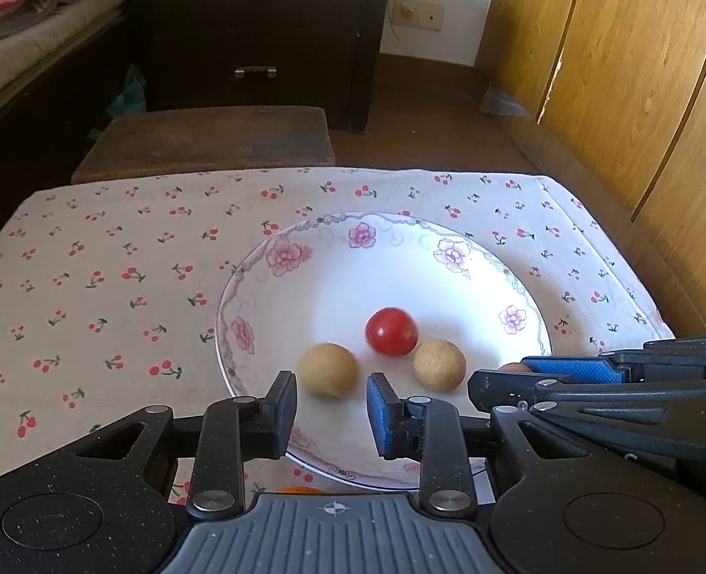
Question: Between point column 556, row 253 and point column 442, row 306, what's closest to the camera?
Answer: Point column 442, row 306

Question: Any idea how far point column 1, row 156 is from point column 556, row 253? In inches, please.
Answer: 22.3 inches

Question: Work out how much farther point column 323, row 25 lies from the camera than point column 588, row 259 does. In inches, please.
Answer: 16.2 inches

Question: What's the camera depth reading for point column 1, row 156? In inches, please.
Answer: 11.5 inches

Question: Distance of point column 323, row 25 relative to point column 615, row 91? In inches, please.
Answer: 25.2 inches

